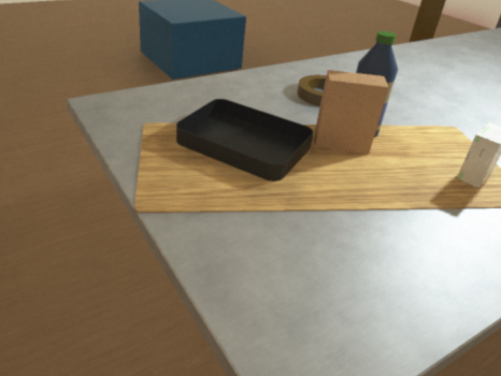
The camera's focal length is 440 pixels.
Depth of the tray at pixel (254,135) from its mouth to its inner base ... 2.9 cm
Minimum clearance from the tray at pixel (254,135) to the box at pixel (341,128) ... 0.8 cm
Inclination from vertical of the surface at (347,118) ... 0°
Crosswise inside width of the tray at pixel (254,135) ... 14.3 cm
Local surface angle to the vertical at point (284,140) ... 88°
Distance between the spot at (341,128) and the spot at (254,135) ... 14.9 cm
